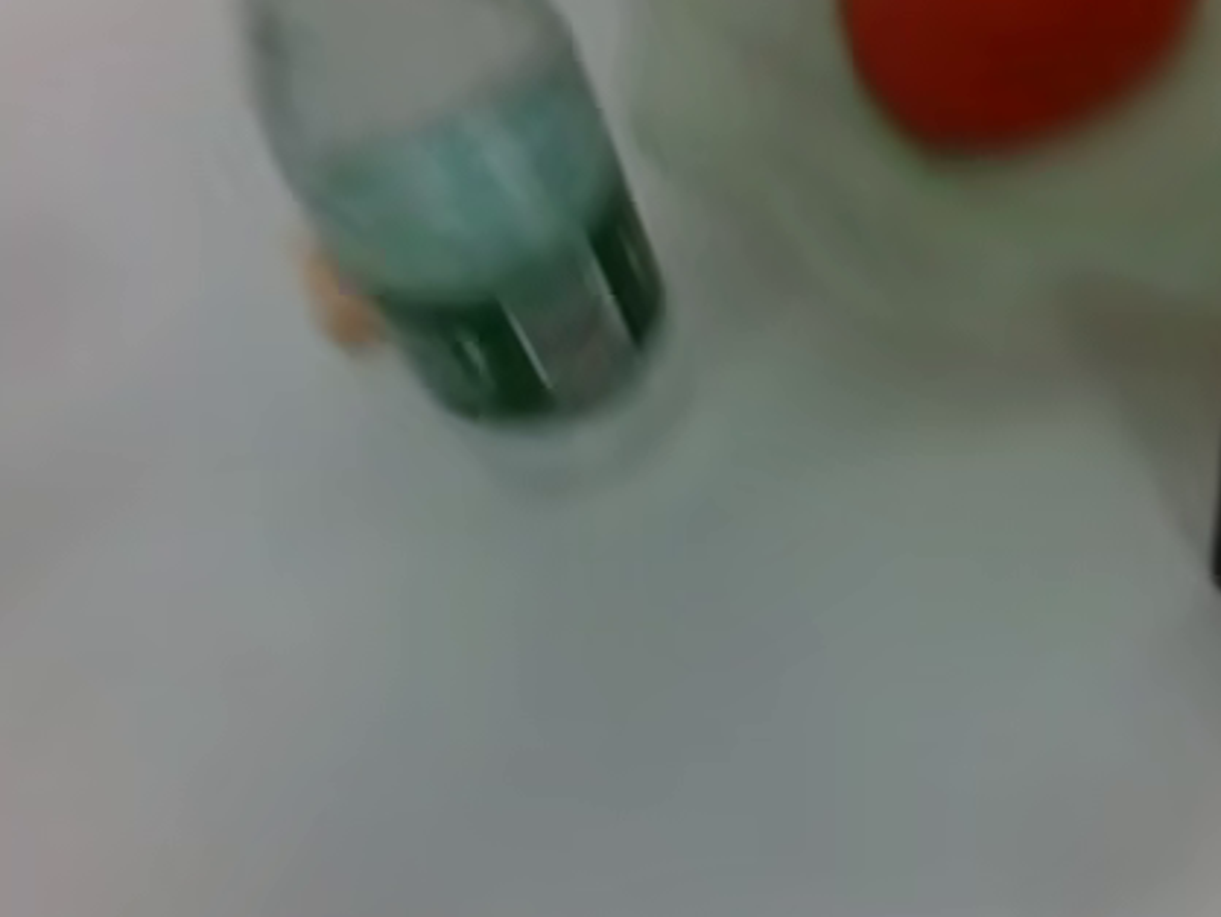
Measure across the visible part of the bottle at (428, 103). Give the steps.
Real size ≈ 5.7 cm
Edge pixels: (277, 163), (574, 47)
Size in pixels = sqrt((574 - 277)^2 + (163 - 47)^2) = 319 px
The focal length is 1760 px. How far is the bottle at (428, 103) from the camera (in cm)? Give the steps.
Distance from the camera = focal length * real size / size in pixels = 1760 * 5.7 / 319 = 31.4 cm
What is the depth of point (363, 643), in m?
0.380
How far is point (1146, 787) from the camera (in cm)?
34.0
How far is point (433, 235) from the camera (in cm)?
32.6
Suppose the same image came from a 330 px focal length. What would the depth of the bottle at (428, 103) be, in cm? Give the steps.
Distance from the camera = focal length * real size / size in pixels = 330 * 5.7 / 319 = 5.9 cm
